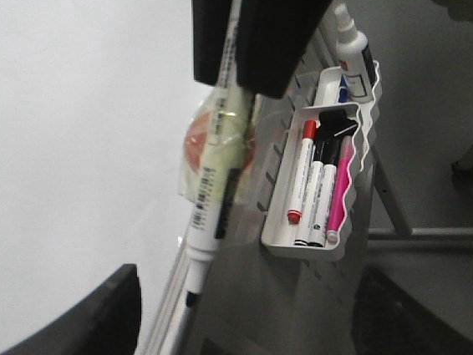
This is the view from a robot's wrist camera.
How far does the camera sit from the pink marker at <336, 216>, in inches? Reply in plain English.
Roughly 16.8 in from the viewpoint.
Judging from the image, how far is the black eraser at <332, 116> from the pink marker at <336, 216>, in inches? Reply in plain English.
Looks like 6.1 in.
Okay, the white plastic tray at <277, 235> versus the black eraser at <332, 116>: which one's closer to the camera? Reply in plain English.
The white plastic tray is the nearer one.
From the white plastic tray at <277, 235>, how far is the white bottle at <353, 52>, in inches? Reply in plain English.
Roughly 10.5 in in a straight line.
